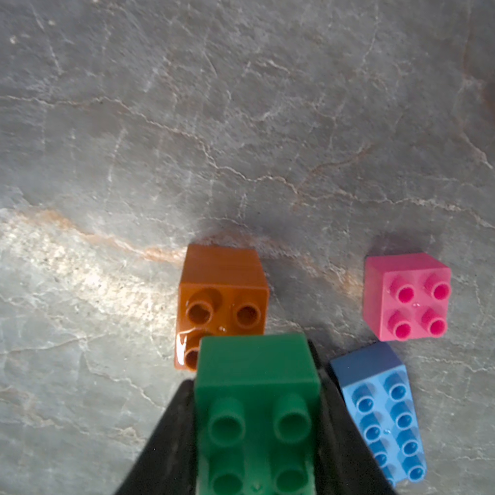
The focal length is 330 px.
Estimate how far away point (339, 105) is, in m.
0.14
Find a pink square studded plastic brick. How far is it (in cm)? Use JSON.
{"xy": [407, 282], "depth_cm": 14.1}
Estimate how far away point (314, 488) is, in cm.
8.2
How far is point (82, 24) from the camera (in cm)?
12.4
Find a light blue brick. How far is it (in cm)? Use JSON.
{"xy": [368, 371], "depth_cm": 15.7}
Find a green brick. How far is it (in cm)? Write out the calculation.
Position in the image: (257, 389)
Opposite edges: (197, 425), (316, 425)
Size in the image = 316 - 197 = 119 px
True size ≈ 2.9 cm
Distance from the camera = focal length × true size / size in the image = 330 × 2.9 / 119 = 8.0 cm
